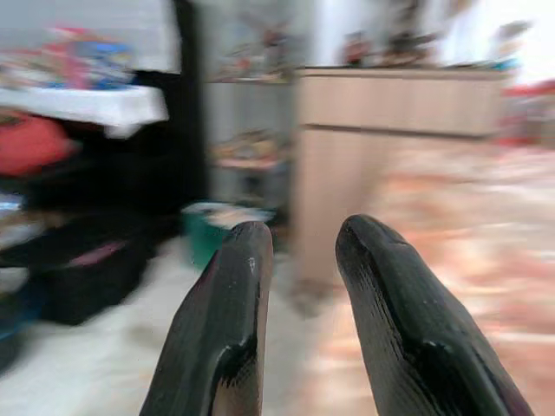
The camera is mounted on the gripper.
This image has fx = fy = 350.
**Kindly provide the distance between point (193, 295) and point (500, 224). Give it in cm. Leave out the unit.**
43.8

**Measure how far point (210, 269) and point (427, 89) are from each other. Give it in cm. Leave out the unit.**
102.0

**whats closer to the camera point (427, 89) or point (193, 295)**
point (193, 295)

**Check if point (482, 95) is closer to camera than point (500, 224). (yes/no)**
no

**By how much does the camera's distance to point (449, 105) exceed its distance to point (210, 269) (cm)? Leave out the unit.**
86.6

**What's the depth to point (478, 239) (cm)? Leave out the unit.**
37.2

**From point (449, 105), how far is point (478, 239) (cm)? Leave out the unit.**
69.3

